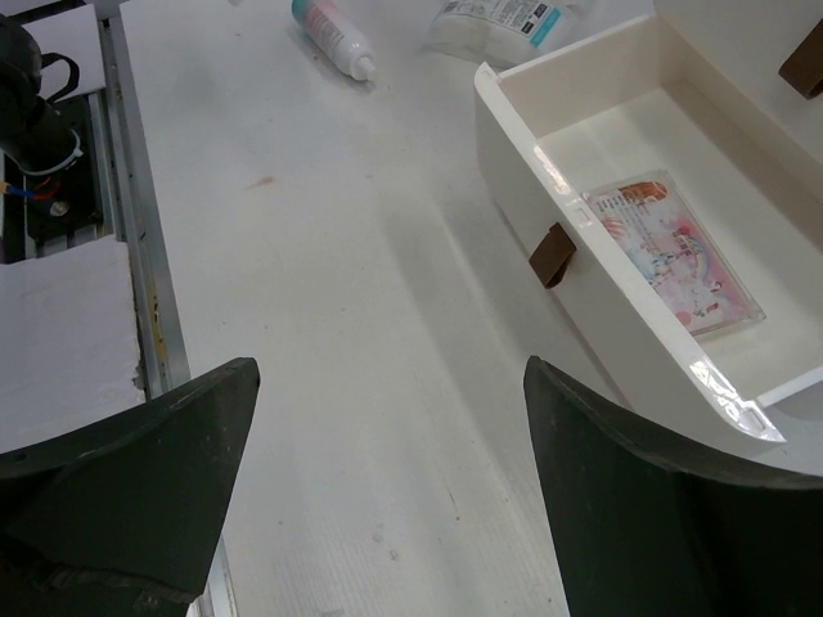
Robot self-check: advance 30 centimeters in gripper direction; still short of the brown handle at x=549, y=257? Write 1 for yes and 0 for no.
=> 0
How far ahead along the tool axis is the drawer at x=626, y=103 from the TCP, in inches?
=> about 11.0 inches
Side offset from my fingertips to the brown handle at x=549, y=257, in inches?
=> right by 3.3 inches
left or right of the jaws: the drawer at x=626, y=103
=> right
